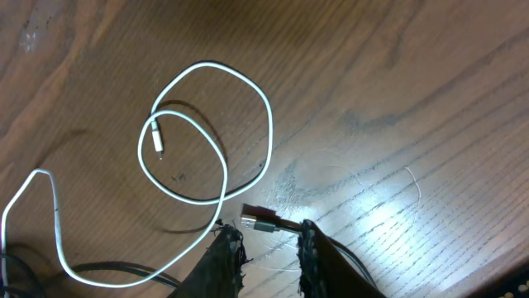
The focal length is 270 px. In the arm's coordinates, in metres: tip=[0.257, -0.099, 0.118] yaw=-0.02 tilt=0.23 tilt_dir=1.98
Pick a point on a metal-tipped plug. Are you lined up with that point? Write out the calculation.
Metal-tipped plug: at (258, 219)
Going straight down, the gripper lands at: (278, 156)
Offset right in the picture ≈ -0.017 m
Offset up in the picture ≈ -0.056 m
Picture right, in the arm's axes = (cos(yaw), sin(yaw)) = (cos(-0.02), sin(-0.02)) = (1.000, -0.020)
Picture up, in the arm's axes = (-sin(yaw), cos(yaw)) = (0.020, 1.000)
Move = offset right × picture right + offset up × picture up = -0.017 × (1.000, -0.020) + (-0.056) × (0.020, 1.000) = (-0.018, -0.056) m
Target = tip + move = (0.257, -0.099) + (-0.018, -0.056) = (0.239, -0.155) m
Distance to move = √((-0.018)² + (-0.056)²) = 0.059 m
Lined up (within 0.02 m)? 0.059 ≥ 0.02, so no
